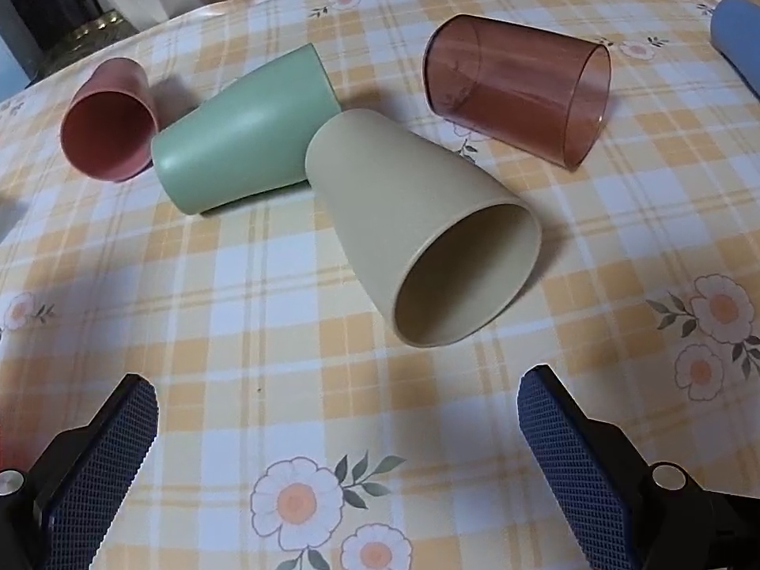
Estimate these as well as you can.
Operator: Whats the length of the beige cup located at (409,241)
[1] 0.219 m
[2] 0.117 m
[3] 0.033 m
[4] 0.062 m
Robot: [2]
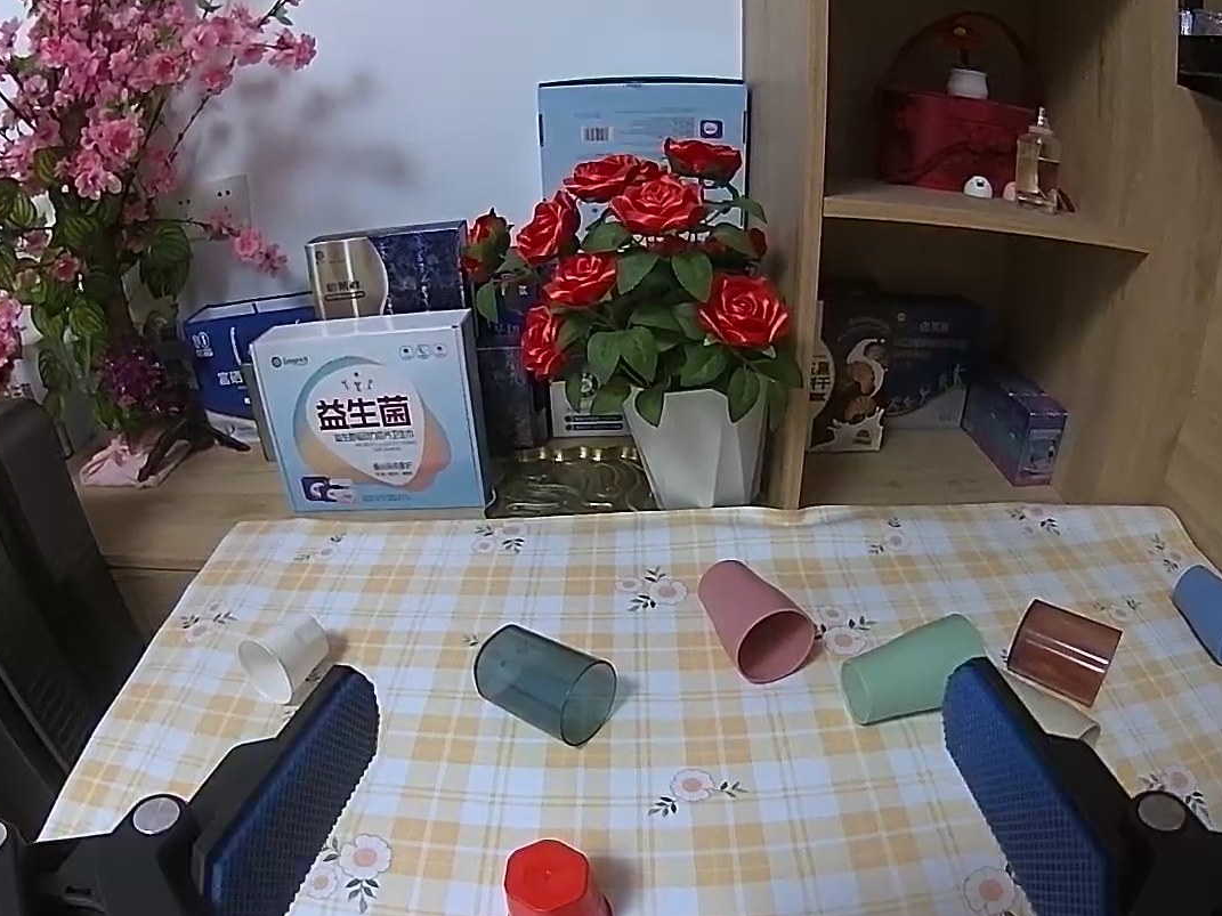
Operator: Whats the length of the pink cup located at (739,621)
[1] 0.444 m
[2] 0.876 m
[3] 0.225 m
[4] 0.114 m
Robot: [4]
